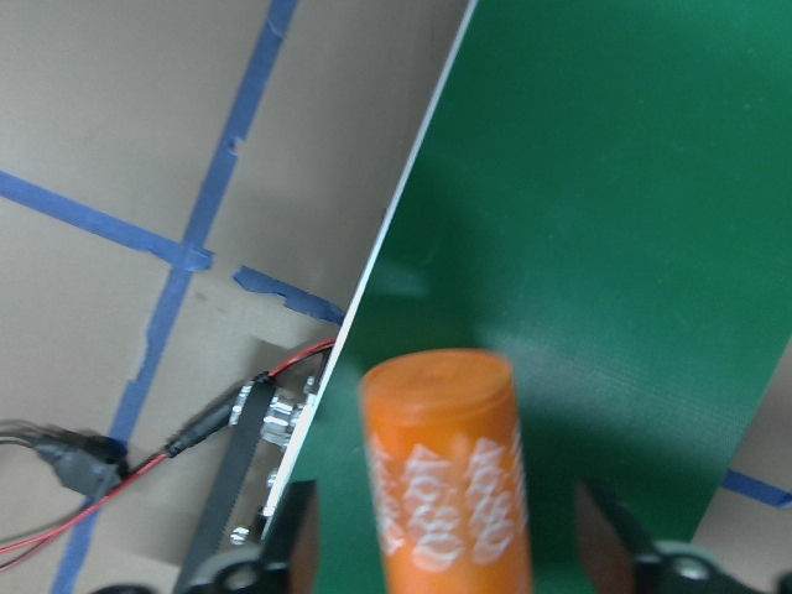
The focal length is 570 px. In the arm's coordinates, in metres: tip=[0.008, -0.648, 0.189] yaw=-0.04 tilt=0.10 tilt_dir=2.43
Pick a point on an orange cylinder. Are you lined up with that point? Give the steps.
Orange cylinder: pixel (447, 470)
Spot straight below the gripper: (444, 503)
Offset right in the picture ≈ 0.002 m
Offset up in the picture ≈ 0.009 m
Picture right, in the arm's axes = (cos(yaw), sin(yaw)) = (cos(-0.04), sin(-0.04)) = (0.999, -0.040)
Picture up, in the arm's axes = (-sin(yaw), cos(yaw)) = (0.040, 0.999)
Move = offset right × picture right + offset up × picture up = 0.002 × (0.999, -0.040) + 0.009 × (0.040, 0.999) = (0.002, 0.009) m
Target = tip + move = (0.008, -0.648) + (0.002, 0.009) = (0.010, -0.639) m
Distance to move = √(0.002² + 0.009²) = 0.009 m
Lined up (within 0.02 m)? 0.009 < 0.02, so yes
